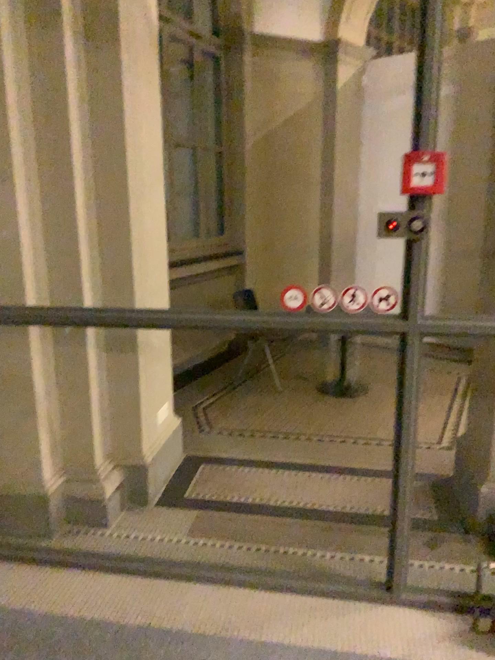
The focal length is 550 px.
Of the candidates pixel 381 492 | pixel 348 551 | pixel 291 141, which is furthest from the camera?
pixel 381 492

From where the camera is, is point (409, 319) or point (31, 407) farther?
point (31, 407)

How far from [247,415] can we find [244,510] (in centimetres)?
118

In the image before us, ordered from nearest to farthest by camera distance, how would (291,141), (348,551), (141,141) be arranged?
(291,141) < (348,551) < (141,141)

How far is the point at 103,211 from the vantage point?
2.70 m

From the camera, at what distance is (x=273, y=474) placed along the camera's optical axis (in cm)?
320

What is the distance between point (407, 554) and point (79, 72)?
267 cm

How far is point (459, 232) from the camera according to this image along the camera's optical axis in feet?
6.21

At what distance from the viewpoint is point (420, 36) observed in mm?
1763

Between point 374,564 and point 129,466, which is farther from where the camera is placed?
point 129,466

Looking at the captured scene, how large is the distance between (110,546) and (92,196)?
166 centimetres

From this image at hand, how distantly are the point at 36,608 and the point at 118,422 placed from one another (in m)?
0.95

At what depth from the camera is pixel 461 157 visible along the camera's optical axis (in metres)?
1.83

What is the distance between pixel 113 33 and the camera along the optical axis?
2.51 m

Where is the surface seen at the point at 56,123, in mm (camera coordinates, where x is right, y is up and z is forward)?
(-862, 904, 2484)

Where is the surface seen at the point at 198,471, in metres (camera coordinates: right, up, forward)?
(-0.29, -0.90, 3.31)

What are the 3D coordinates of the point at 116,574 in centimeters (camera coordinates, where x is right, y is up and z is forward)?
(-57, -110, 238)

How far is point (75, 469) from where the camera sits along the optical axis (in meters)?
2.79

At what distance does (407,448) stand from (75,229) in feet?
5.88

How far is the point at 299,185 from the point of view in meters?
1.96

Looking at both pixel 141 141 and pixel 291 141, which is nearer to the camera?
pixel 291 141

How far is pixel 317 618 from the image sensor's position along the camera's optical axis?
2111 millimetres

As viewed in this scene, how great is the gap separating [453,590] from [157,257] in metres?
2.07
